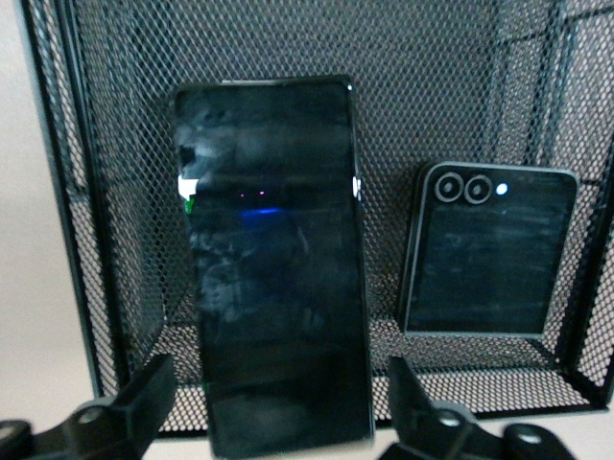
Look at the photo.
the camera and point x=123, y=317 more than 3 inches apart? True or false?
True.
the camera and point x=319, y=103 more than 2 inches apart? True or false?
True.
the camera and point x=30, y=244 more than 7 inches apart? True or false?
True.
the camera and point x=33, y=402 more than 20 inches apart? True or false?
False.
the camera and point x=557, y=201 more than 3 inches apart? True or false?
True.
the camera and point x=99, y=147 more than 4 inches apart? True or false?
True.
